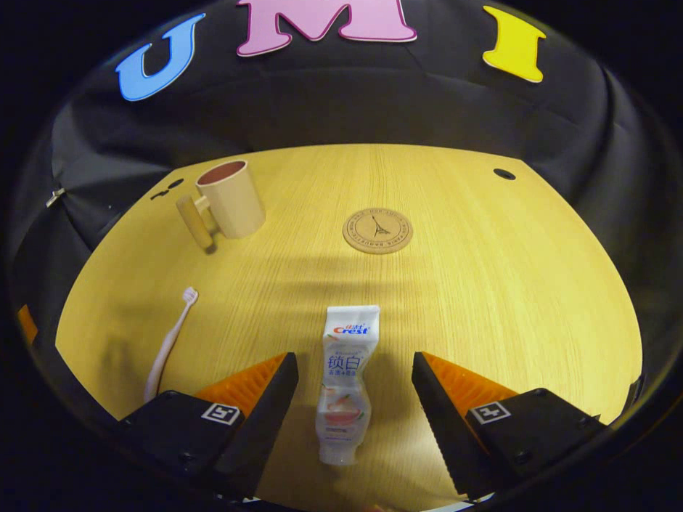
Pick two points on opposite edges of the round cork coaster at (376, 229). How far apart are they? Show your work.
Physical span ≈ 9.3 cm
Opposite edges: (342, 230), (411, 230)
Span in the image = 411 - 342 = 69 px
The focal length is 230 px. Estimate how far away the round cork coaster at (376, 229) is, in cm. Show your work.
Distance from the camera = focal length × physical span / span in the image = 230 × 9.3 / 69 = 31.0 cm
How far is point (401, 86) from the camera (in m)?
0.371
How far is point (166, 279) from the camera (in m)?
0.266
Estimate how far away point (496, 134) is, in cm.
44.6
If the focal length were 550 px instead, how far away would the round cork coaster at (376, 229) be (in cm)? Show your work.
Distance from the camera = focal length × physical span / span in the image = 550 × 9.3 / 69 = 74.1 cm
